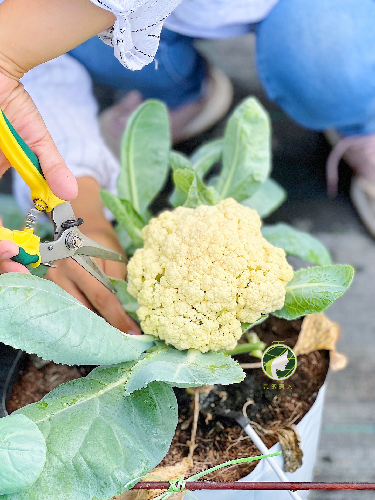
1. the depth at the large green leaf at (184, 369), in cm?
52.1 cm
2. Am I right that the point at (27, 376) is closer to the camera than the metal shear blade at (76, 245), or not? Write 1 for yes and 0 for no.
0
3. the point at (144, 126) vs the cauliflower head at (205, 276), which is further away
the point at (144, 126)
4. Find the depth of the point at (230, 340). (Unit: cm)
57.1 cm
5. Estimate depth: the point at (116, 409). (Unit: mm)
527 mm
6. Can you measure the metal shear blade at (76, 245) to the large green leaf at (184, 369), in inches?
5.2 in
